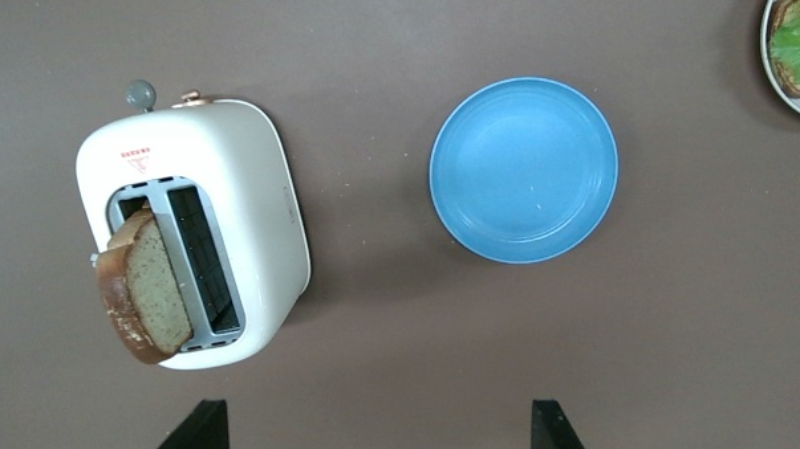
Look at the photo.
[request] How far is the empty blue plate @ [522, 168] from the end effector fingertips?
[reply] 425 mm
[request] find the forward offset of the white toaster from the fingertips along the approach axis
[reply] 279 mm
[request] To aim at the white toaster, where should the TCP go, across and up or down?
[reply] Left by 135 mm / up by 87 mm
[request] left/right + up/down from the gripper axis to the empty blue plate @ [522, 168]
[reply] Right by 126 mm / up by 79 mm
